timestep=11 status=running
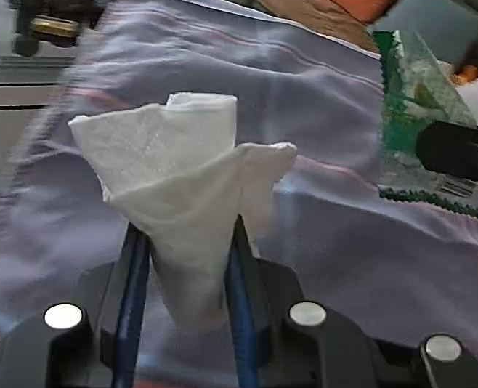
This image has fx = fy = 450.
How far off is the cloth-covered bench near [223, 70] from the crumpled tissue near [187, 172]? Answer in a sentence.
It's about 8.5 in.
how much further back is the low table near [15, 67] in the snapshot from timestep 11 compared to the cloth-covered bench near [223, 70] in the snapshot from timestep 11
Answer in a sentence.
The low table near [15, 67] in the snapshot from timestep 11 is 17.9 in farther back.
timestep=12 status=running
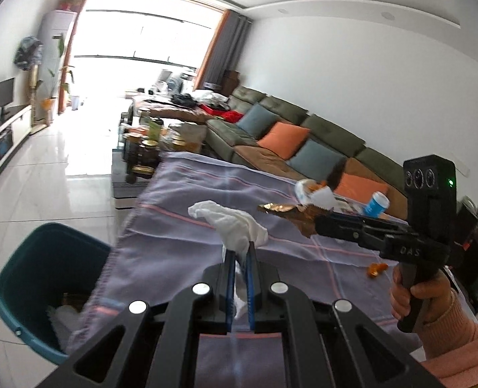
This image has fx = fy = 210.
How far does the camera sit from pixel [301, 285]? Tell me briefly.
Maybe 9.5 in.
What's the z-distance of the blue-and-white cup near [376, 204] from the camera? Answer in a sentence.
I'd say 19.9 in.
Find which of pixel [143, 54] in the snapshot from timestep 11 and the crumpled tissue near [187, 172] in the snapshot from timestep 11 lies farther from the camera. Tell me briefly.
pixel [143, 54] in the snapshot from timestep 11
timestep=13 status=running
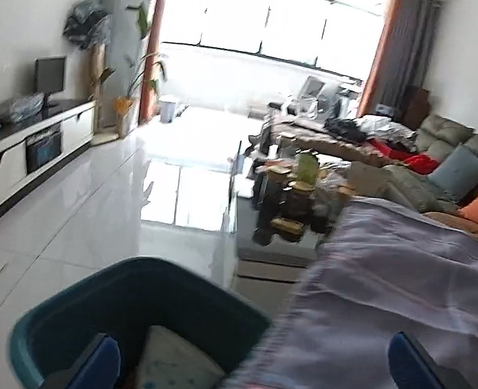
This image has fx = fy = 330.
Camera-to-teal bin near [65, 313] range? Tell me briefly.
Estimated at 10.6 in.
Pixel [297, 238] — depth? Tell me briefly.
40.6 in, roughly.
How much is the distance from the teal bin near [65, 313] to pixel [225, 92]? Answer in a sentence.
My estimate is 186.3 in.
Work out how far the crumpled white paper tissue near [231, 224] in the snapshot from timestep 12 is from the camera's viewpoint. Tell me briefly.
Approximately 4.6 in.
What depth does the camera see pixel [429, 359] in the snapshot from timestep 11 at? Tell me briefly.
Depth: 2.9 in.
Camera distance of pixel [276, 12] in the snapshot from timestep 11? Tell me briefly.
Depth: 62.5 in.
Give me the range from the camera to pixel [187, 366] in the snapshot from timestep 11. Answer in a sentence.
Its depth is about 6.3 in.
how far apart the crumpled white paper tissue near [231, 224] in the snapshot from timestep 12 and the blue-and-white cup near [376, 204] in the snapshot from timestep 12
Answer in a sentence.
I'd say 22.1 in.
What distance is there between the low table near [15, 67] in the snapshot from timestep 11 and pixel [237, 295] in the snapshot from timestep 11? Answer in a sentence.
That's roughly 32.9 in.
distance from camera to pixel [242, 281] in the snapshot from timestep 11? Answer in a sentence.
The camera is 4.0 in from pixel [242, 281] in the snapshot from timestep 11.
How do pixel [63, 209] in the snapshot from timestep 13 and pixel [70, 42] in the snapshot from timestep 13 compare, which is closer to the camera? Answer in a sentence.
Pixel [63, 209] in the snapshot from timestep 13 is closest.
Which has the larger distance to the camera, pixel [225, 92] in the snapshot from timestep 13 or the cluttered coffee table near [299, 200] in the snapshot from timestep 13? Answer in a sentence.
That would be pixel [225, 92] in the snapshot from timestep 13.
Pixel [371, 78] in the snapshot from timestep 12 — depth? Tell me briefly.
Close to 59.6 in.
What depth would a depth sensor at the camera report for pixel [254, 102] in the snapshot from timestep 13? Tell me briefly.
186.2 in, roughly.
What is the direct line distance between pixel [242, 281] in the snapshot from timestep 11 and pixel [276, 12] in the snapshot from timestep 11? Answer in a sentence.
It comes to 64.9 in.
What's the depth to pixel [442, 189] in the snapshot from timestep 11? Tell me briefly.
Around 6.7 in.
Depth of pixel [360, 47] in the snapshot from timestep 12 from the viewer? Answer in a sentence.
The depth is 59.8 in.
